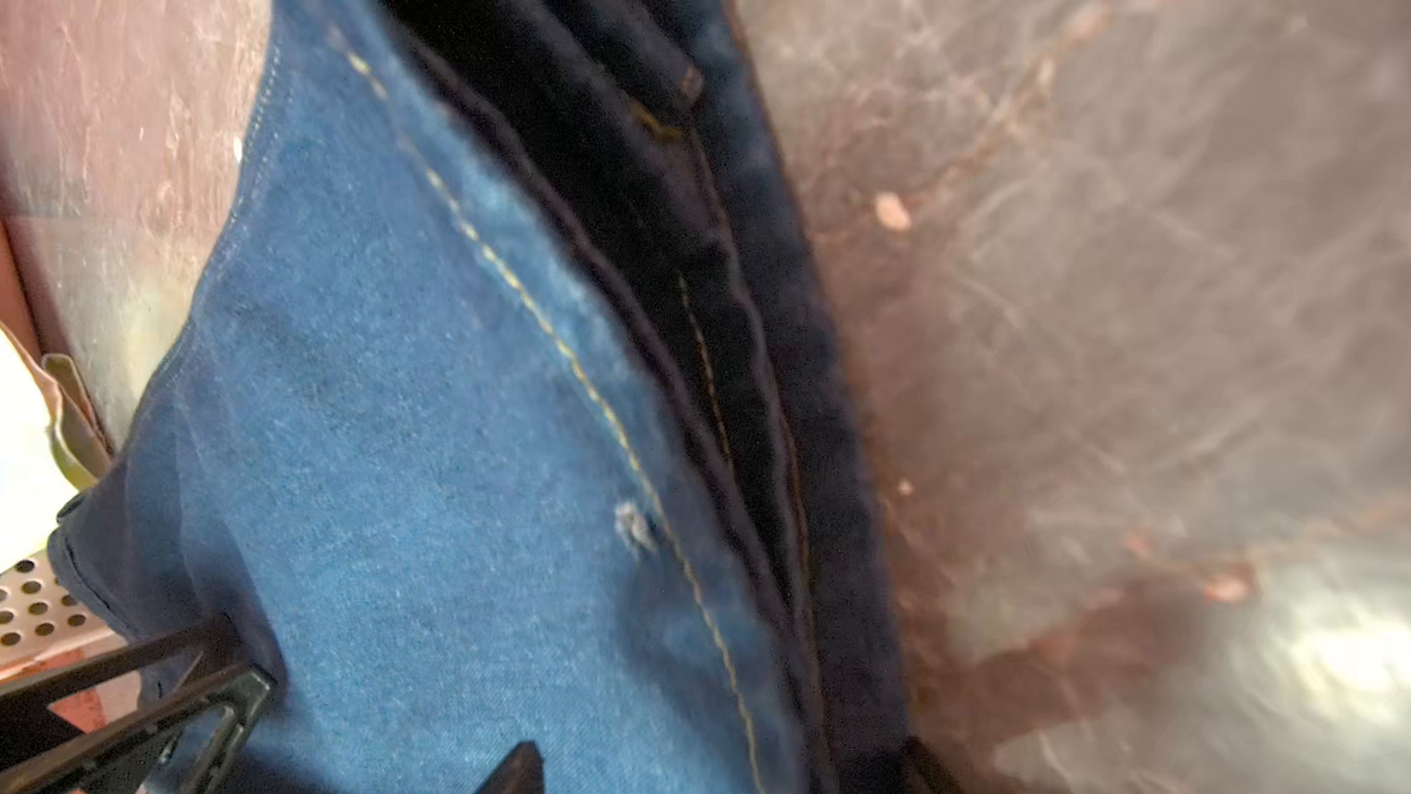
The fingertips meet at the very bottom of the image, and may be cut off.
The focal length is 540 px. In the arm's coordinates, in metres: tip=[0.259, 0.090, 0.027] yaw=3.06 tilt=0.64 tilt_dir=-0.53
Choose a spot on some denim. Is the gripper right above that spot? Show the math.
Denim: at (407, 424)
Going straight down, the gripper lands at: (734, 736)
Error right in the image: about -0.073 m
Error up in the image: about 0.053 m
Image right, in the arm's axes = (cos(yaw), sin(yaw)) = (cos(3.06), sin(3.06)) = (-0.997, 0.082)
Image up, in the arm's axes = (-sin(yaw), cos(yaw)) = (-0.082, -0.997)
Move = error right * image right + error up * image up = -0.073 * (-0.997, 0.082) + 0.053 * (-0.082, -0.997) = (0.068, -0.059) m
Goal = tip + move = (0.259, 0.090) + (0.068, -0.059) = (0.327, 0.031) m
Distance to move = sqrt(0.068^2 + (-0.059)^2) = 0.090 m
Lined up (within 0.02 m)? 0.090 >= 0.02, so no
